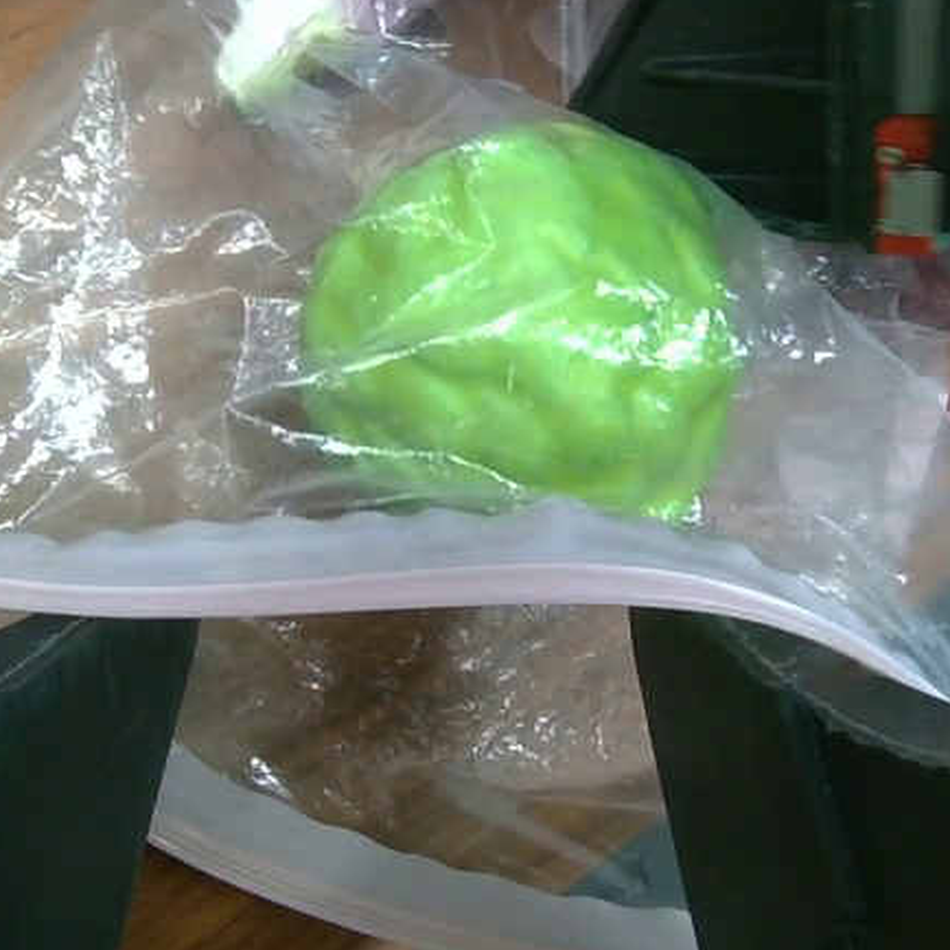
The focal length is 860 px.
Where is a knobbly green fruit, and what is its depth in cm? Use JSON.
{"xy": [517, 331], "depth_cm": 11.8}
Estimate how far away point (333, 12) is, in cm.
16.1
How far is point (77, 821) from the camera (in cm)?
10.0
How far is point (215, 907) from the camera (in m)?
0.144
